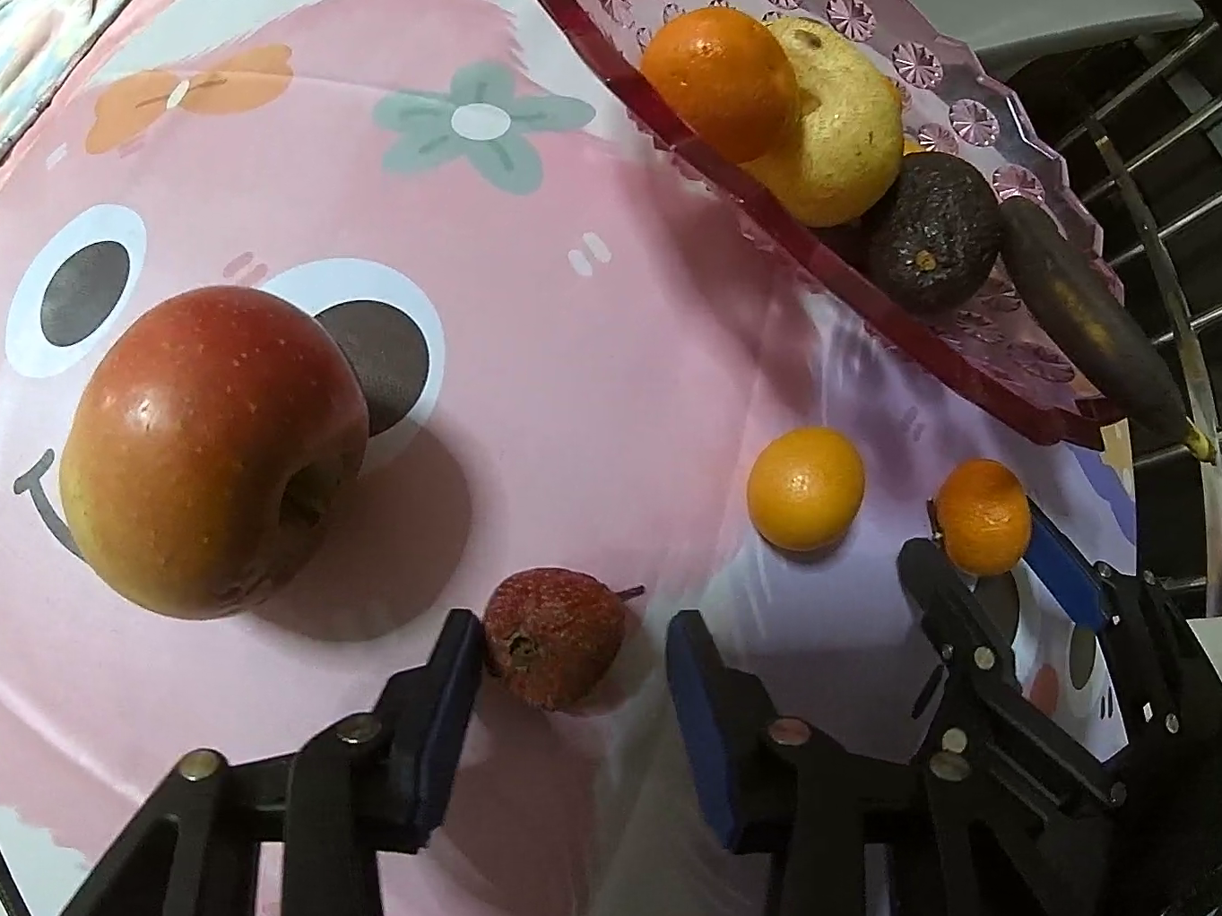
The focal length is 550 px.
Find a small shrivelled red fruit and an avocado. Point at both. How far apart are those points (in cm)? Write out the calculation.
Small shrivelled red fruit: pixel (557, 626), depth ~ 11.3 cm
Avocado: pixel (935, 233), depth ~ 13.2 cm
Offset across the image ~ 16.1 cm
Depth offset = 13.2 - 11.3 = 1.9 cm
Distance = sqrt(offset across the image**2 + depth offset**2) = sqrt(16.1**2 + 1.9**2) = 16.2 cm
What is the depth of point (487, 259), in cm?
15.3
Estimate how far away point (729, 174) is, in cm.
8.9
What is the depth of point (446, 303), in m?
0.148
